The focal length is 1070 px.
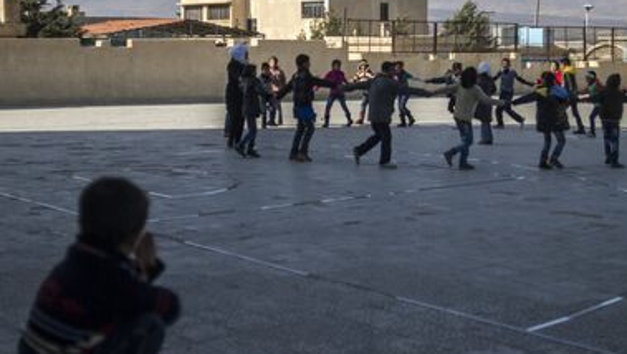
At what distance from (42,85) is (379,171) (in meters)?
19.1

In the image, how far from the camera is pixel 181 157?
1753 cm

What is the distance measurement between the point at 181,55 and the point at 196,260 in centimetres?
2643

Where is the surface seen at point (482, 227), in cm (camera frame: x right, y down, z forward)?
(176, 53, 1113)

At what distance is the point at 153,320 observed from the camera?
349cm

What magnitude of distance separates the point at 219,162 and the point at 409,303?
9341 millimetres

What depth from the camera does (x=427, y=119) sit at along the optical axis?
26971 mm

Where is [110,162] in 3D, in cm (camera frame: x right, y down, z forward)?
(-319, -22, 1673)

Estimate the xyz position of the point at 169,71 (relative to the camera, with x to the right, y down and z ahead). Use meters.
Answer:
(-4.70, -3.43, 34.87)

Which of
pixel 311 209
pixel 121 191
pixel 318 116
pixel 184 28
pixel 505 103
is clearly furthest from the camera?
pixel 184 28

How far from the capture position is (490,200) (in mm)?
13072

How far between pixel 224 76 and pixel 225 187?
22.4 meters

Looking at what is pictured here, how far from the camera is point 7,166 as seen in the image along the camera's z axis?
16262 mm

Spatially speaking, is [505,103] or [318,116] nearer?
[505,103]

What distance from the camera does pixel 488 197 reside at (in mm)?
13361

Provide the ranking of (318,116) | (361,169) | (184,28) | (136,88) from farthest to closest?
(184,28), (136,88), (318,116), (361,169)

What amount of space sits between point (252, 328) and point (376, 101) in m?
9.29

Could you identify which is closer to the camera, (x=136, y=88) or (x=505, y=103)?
(x=505, y=103)

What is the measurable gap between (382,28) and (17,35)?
2279cm

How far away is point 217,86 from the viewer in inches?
1407

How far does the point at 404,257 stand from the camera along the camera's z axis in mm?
9548

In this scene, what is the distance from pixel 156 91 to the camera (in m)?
34.6

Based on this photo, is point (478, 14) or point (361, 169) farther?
point (478, 14)
